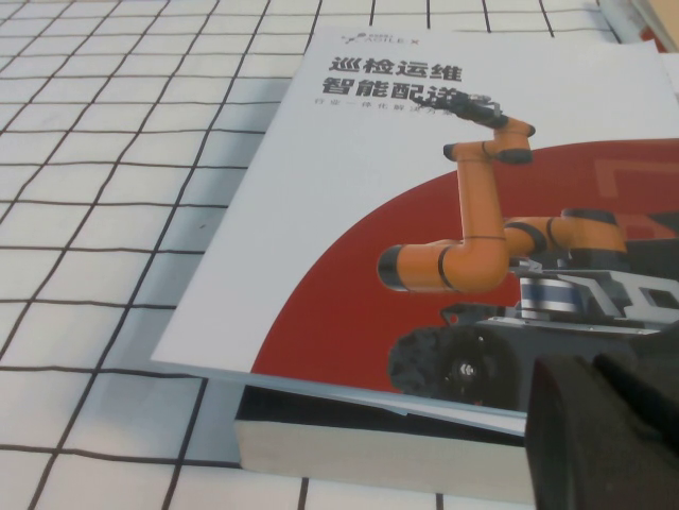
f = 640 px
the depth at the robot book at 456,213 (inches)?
10.3 in.
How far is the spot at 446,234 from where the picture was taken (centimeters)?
25.2 cm.
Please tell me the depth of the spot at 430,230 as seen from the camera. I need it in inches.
10.0 in.
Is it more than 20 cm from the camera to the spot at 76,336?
Yes.
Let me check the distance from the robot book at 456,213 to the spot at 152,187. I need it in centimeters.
20.4 cm.
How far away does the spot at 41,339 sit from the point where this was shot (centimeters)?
30.4 cm.
